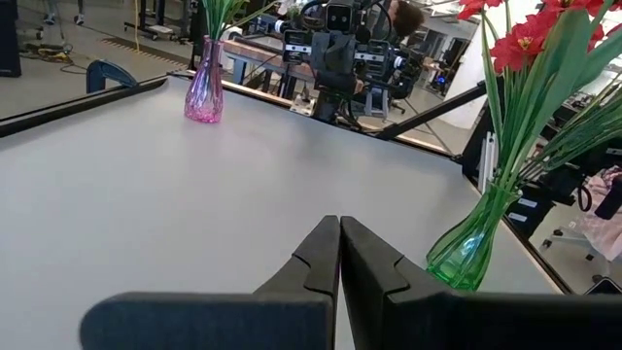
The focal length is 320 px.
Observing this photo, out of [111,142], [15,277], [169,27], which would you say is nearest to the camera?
[15,277]

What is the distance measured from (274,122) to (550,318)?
658 mm

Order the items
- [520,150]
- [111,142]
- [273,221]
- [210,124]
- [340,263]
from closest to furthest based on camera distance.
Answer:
[340,263] → [520,150] → [273,221] → [111,142] → [210,124]

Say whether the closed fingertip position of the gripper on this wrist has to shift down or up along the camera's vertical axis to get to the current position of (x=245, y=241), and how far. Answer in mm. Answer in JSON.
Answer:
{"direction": "down", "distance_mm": 48}

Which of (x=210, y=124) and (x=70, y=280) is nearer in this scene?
(x=70, y=280)

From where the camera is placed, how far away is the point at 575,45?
232 mm

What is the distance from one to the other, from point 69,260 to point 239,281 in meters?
0.139

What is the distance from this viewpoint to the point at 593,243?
2497 millimetres

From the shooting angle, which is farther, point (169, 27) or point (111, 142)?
point (169, 27)

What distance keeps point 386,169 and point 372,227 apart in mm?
216

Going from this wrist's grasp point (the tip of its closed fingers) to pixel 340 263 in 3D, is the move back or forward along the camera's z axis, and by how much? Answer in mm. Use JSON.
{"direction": "back", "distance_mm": 21}

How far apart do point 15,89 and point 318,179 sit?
336.1 cm

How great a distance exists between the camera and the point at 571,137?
0.282 m

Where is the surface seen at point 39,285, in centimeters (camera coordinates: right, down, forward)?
(-20.2, 7.9, 23.0)

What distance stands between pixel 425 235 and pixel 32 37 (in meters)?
5.215

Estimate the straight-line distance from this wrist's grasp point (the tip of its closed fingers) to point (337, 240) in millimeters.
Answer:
26

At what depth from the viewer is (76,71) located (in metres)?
3.389

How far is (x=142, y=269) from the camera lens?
0.267 metres

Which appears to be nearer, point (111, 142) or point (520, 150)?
point (520, 150)

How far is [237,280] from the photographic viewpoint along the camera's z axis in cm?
28.6

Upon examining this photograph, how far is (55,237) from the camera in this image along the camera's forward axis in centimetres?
27.0

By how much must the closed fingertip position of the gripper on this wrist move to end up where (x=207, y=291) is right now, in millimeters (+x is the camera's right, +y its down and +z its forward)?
(-100, 77, 157)

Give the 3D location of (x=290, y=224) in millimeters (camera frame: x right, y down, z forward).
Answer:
(-28, 56, 382)

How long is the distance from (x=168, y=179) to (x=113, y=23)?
6.444m

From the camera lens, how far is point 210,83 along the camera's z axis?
1.860 feet

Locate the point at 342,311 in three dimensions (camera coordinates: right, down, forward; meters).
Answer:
(0.027, 0.123, 0.289)

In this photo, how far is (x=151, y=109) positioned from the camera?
563 millimetres
